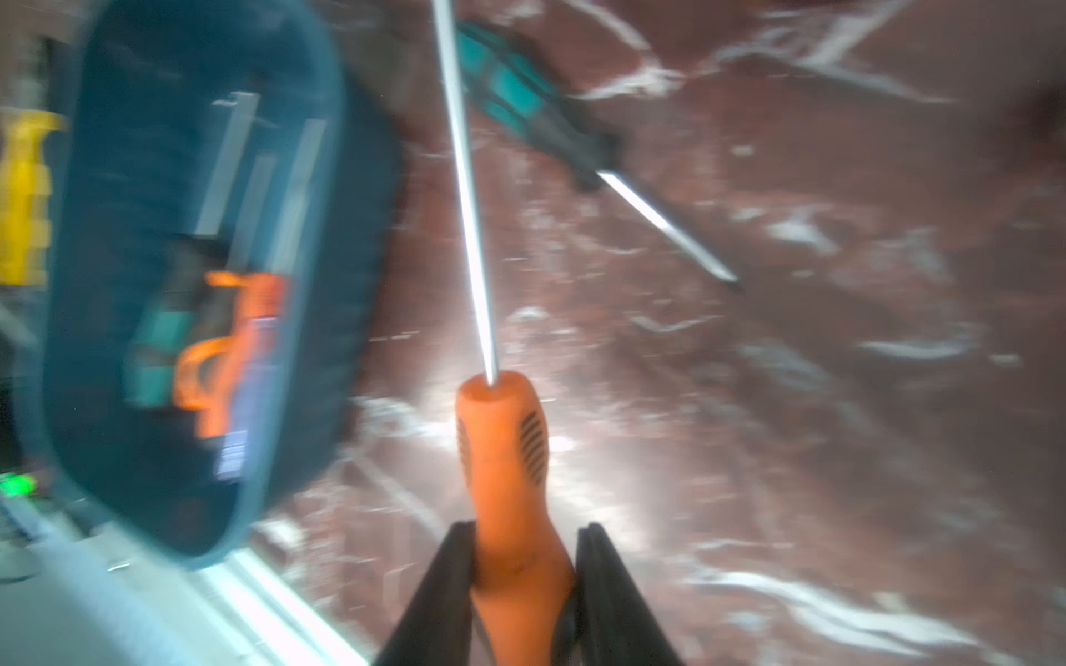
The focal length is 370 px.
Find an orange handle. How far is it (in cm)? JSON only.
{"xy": [261, 297], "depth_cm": 21.1}
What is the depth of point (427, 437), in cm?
21.1
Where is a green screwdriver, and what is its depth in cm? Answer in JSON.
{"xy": [512, 93], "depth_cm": 16.7}
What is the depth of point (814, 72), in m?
0.157
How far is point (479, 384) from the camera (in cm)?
7.8
